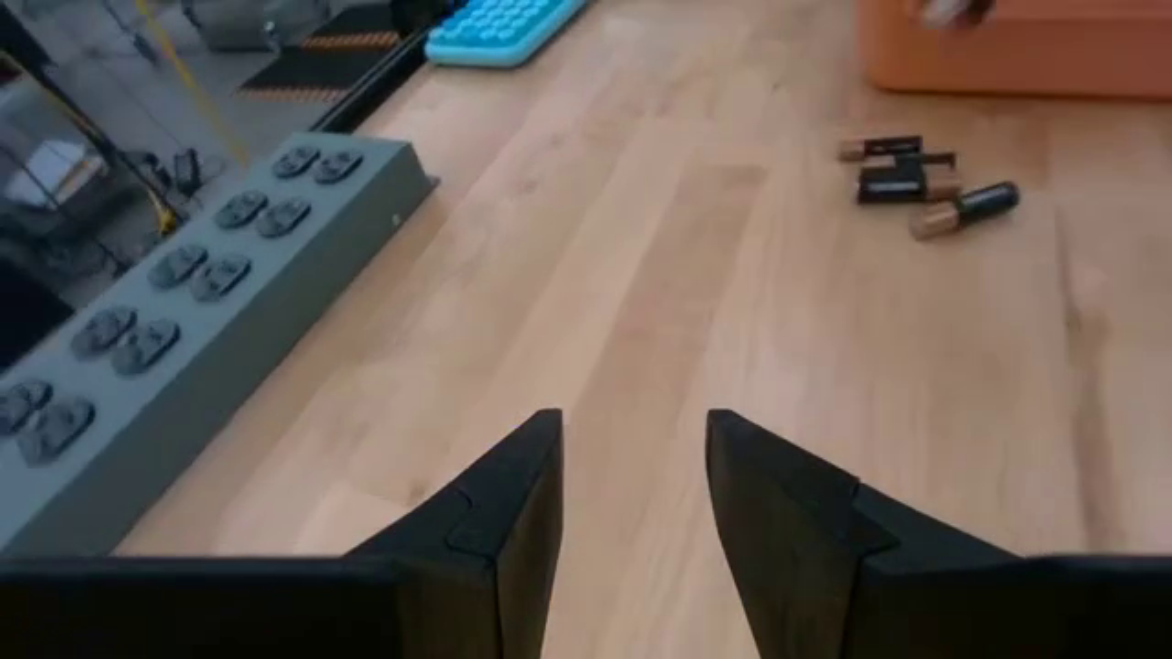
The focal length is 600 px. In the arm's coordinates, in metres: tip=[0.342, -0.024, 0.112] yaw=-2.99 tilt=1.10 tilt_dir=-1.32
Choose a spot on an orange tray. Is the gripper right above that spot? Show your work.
Orange tray: pixel (1028, 52)
Spot straight below the gripper: (690, 634)
Offset right in the image ≈ 0.210 m
Offset up in the image ≈ 0.264 m
Image right, in the arm's axes = (cos(yaw), sin(yaw)) = (cos(-2.99), sin(-2.99)) = (-0.989, -0.151)
Image up, in the arm's axes = (-sin(yaw), cos(yaw)) = (0.151, -0.989)
Move = offset right × image right + offset up × image up = 0.210 × (-0.989, -0.151) + 0.264 × (0.151, -0.989) = (-0.168, -0.293) m
Goal = tip + move = (0.342, -0.024) + (-0.168, -0.293) = (0.174, -0.317) m
Length of the move = √((-0.168)² + (-0.293)²) = 0.338 m
Lined up (within 0.02 m)? 0.338 ≥ 0.02, so no
